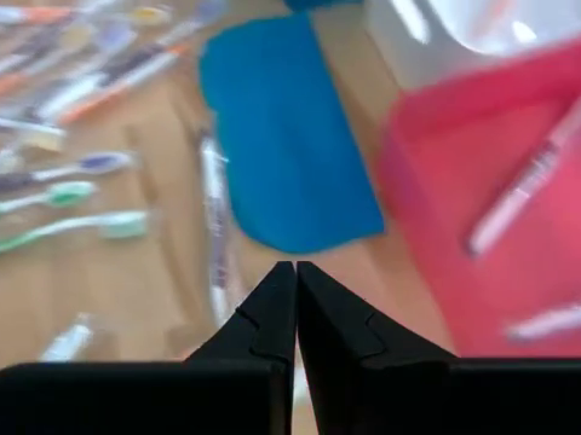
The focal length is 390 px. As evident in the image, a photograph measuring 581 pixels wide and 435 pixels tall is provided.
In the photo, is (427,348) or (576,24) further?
(576,24)

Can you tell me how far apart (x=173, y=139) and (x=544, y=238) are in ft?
0.901

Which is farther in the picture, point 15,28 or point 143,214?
point 15,28

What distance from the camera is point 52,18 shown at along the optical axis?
1.039 ft

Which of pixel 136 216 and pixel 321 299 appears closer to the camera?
pixel 321 299

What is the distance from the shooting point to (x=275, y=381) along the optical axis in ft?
0.119

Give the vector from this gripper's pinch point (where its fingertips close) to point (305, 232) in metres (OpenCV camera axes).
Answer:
(0.007, -0.008, 0.163)

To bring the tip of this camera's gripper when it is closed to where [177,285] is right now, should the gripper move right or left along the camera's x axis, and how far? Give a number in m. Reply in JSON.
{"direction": "left", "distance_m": 0.078}

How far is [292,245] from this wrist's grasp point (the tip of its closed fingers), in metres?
0.159

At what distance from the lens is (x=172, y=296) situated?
0.835ft

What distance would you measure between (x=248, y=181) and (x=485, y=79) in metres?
0.166

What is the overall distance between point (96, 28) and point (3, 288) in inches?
8.57

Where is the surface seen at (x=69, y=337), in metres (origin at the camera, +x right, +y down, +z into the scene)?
(-0.140, 0.076, 0.240)

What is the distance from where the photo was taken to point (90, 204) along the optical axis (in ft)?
0.881

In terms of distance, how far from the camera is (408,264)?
0.902 ft

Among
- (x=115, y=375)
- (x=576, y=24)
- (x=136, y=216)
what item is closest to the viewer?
(x=115, y=375)

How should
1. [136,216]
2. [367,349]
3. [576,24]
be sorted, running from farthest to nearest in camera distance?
[576,24]
[136,216]
[367,349]

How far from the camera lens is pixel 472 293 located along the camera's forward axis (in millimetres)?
267

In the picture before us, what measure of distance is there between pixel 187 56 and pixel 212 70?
26 millimetres

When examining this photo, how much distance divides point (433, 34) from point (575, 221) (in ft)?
0.551

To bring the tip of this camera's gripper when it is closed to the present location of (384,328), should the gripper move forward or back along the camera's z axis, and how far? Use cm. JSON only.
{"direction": "back", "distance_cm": 4.0}

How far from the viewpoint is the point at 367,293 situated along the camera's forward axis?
266 millimetres

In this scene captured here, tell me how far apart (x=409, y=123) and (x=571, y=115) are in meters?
0.144

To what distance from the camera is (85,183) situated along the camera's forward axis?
0.887ft

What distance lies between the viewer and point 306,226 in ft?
0.900

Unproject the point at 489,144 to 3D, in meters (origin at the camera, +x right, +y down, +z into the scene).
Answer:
(0.150, -0.056, 0.307)

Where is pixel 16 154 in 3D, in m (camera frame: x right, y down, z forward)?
(-0.198, -0.046, 0.271)
